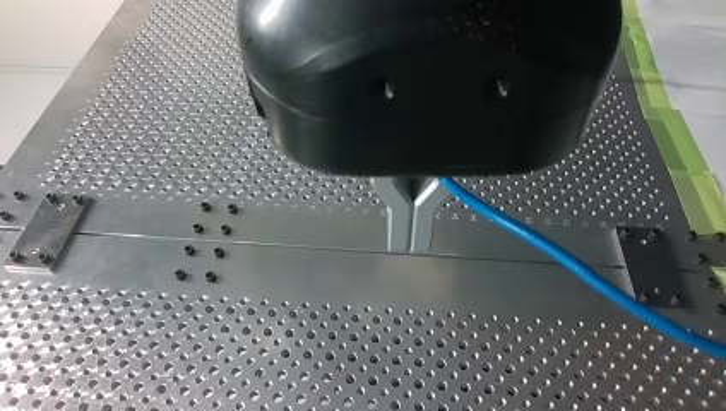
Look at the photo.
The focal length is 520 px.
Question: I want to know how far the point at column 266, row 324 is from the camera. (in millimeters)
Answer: 486 millimeters

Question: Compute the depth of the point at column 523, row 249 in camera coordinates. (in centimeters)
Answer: 54.7 centimeters

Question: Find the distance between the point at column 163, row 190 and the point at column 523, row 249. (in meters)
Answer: 0.404 meters

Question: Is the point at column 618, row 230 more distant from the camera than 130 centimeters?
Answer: No

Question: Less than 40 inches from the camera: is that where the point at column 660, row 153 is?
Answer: Yes

